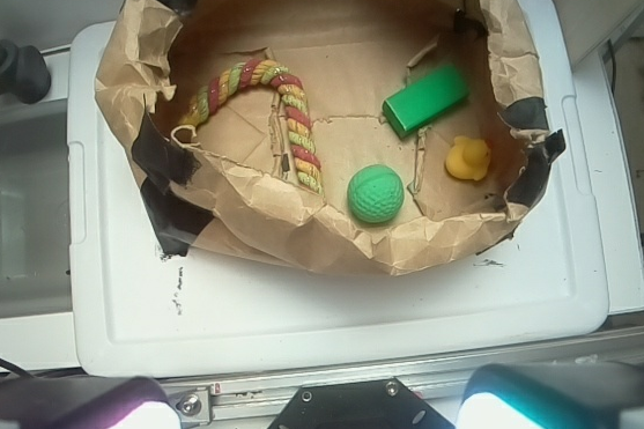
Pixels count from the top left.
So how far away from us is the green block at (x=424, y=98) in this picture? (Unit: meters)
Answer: approx. 0.285 m
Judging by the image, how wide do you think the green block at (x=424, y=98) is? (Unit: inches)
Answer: approx. 1.2 in
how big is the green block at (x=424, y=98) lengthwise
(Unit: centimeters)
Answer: approx. 6.7 cm
